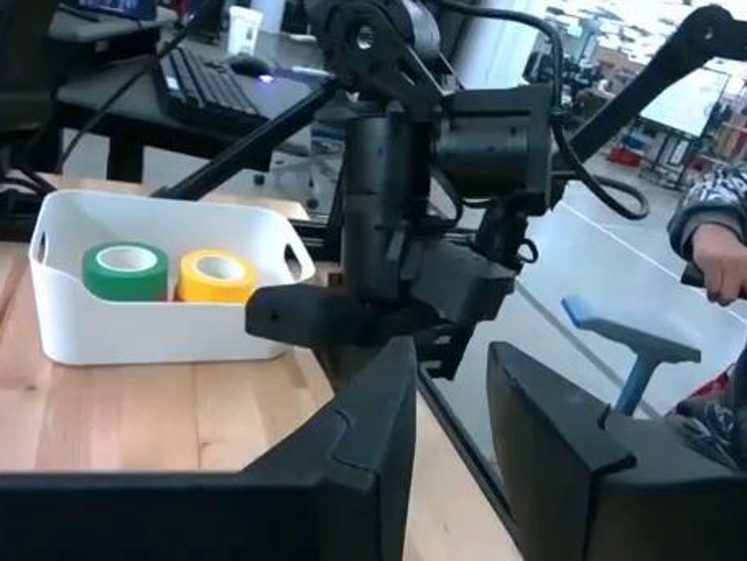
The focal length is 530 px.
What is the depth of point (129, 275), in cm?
39.6
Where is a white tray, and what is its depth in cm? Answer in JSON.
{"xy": [97, 331], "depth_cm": 36.9}
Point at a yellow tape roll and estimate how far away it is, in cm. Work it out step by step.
Pixel: (219, 275)
Edge pixels: (180, 275), (256, 278)
Apparent span = √((256 - 180)² + (278 - 275)²) = 76 px
Actual span ≈ 5.9 cm
Depth = focal length × actual span / apparent span = 530 × 5.9 / 76 = 41.1 cm
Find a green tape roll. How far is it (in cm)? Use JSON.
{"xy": [124, 265], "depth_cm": 41.8}
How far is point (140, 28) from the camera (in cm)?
99.9
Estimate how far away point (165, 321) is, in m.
0.386
